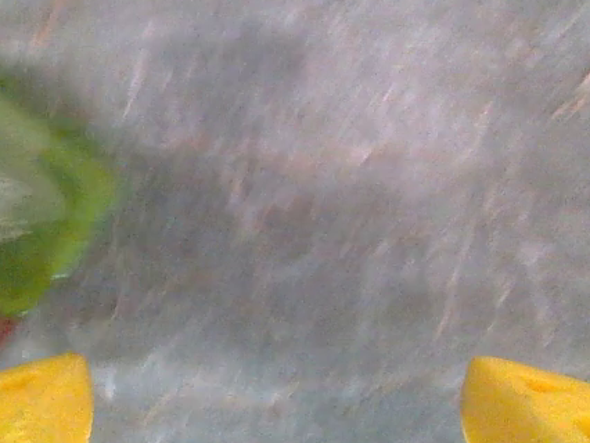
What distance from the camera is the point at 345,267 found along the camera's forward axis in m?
0.116

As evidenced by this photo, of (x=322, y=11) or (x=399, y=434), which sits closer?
(x=322, y=11)

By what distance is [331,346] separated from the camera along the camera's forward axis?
0.395 feet

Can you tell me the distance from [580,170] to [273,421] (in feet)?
0.283

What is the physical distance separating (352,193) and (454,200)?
0.022 m

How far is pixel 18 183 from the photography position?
9.1cm

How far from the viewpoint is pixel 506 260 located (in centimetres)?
12.0

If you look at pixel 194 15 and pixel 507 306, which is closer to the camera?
pixel 194 15

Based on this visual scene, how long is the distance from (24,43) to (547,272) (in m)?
0.118

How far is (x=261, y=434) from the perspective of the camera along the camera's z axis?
0.405 ft

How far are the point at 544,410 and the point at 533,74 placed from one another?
68mm

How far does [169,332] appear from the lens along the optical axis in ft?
0.377

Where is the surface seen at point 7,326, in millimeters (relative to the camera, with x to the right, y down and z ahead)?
(-56, 20, 104)

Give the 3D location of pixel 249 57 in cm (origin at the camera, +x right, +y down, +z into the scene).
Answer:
(-0.9, -3.2, 10.3)

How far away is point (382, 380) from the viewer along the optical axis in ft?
0.406

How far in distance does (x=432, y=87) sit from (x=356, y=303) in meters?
0.048

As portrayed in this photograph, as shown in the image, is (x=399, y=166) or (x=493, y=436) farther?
(x=399, y=166)

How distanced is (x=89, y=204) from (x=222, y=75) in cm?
3.5

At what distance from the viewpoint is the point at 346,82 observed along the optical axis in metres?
0.107

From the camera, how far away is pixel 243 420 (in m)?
0.122

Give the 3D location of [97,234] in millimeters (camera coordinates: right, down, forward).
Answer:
(-40, 3, 108)
